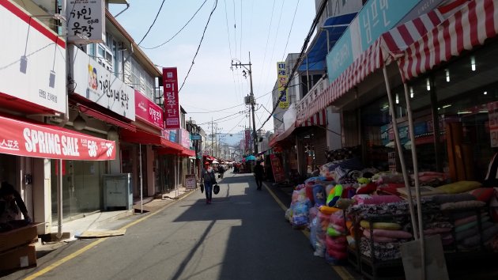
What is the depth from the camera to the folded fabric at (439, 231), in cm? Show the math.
Edge pixels: (424, 232), (451, 229)
Physical size parallel to the image plane ≈ 33.8 cm
Apparent size = √((451 − 424)² + (232 − 229)²) = 27 px
Focal length ≈ 400 px
Distance = focal length × physical size ÷ apparent size = 400 × 33.8 ÷ 27 = 500.7 cm
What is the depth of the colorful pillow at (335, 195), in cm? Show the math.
Edge pixels: (340, 184), (328, 206)
Physical size parallel to the image plane ≈ 44.0 cm
Apparent size = √((340 − 328)² + (206 − 184)²) = 25 px
Distance = focal length × physical size ÷ apparent size = 400 × 44.0 ÷ 25 = 704.0 cm
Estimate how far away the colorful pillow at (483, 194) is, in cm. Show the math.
Edge pixels: (469, 193), (494, 193)
Physical size parallel to the image plane ≈ 32.2 cm
Apparent size = 494 − 469 = 25 px
Distance = focal length × physical size ÷ apparent size = 400 × 32.2 ÷ 25 = 515.2 cm
